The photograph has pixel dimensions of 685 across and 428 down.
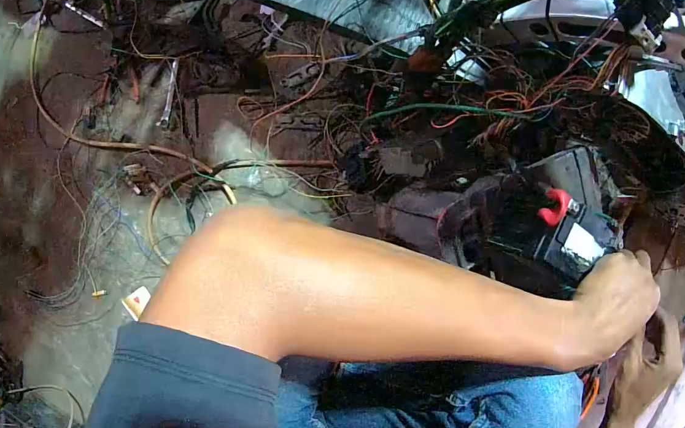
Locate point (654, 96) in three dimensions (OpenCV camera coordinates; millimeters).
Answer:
(394, -123, 333)

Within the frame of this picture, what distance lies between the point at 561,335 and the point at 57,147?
792 millimetres

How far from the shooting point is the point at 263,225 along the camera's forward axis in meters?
0.20

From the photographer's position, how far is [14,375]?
1.830 ft

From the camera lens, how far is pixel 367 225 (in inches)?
26.21

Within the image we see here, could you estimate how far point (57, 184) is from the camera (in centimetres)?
55.8

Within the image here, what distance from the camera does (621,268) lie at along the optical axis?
10.18 inches

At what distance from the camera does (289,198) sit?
636 mm

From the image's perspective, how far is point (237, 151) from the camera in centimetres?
61.8

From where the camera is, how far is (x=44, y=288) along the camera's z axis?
0.57 m

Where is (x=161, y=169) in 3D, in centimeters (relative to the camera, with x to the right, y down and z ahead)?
(-31.5, -7.1, 60.1)

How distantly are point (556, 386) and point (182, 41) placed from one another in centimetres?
71.2

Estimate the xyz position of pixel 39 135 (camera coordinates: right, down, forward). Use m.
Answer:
(-0.584, -0.126, 0.542)

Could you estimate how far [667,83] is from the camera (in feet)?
1.11

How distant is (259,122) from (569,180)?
49.3 cm
